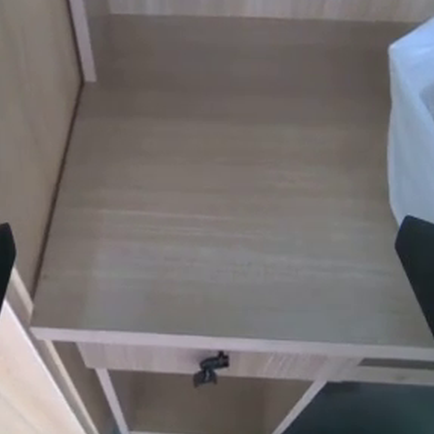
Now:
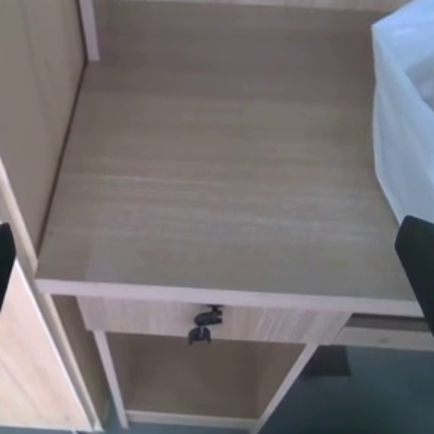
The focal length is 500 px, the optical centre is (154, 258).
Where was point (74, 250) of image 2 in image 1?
[71, 294]
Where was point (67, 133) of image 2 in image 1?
[63, 163]
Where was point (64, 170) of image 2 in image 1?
[60, 204]
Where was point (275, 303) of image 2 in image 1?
[286, 349]
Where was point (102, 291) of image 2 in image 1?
[102, 337]
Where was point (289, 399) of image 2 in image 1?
[297, 415]
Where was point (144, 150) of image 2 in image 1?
[144, 180]
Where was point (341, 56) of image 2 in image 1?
[351, 73]
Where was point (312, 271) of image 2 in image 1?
[325, 315]
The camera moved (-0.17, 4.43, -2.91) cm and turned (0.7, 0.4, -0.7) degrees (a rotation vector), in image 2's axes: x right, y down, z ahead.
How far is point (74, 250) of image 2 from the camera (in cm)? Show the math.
Same point in image 1: (71, 294)
Lens distortion: small
With the camera's turn undone = (71, 294) rotated by (-0.7, -0.4, 0.7) degrees = (67, 299)
Parallax in y = 299 - 250 = 49 px
Pixels from centre = 299 - 258 = 41 px
Depth = (focal length · move down - pixels from centre · move ahead) / parallax = (500 · 4.43 - 41 · (-2.91)) / 49 = (2215 - (-119.31)) / 49 = 2334.31 / 49 = 47.6 cm
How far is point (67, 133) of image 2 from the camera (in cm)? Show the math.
Same point in image 1: (63, 163)
Lens distortion: small
With the camera's turn undone = (63, 163) rotated by (-0.7, -0.4, 0.7) degrees = (61, 168)
Parallax in y = 168 - 133 = 35 px
Pixels from centre = 168 - 258 = -90 px
Depth = (focal length · move down - pixels from centre · move ahead) / parallax = (500 · 4.43 - (-90) · (-2.91)) / 35 = (2215 - 261.9) / 35 = 1953.1 / 35 = 55.8 cm
